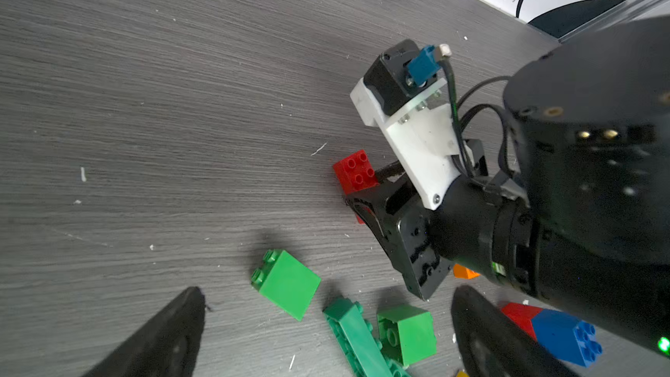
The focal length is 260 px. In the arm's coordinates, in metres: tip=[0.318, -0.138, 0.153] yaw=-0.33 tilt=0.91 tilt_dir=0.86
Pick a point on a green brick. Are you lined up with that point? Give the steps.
Green brick: at (286, 283)
Spot straight below the gripper: (257, 281)
Error right in the image ≈ 0.020 m
Error up in the image ≈ -0.002 m
Image right, in the arm's axes = (cos(yaw), sin(yaw)) = (cos(-0.33), sin(-0.33)) = (0.946, -0.324)
Image up, in the arm's axes = (-sin(yaw), cos(yaw)) = (0.324, 0.946)
Move = error right × image right + error up × image up = 0.020 × (0.946, -0.324) + (-0.002) × (0.324, 0.946) = (0.018, -0.008) m
New position = tip + move = (0.318, -0.138) + (0.018, -0.008) = (0.336, -0.146) m
Distance to move = √(0.018² + (-0.008)²) = 0.01970 m
Lined up (within 0.02 m)? 0.01970 < 0.02, so yes
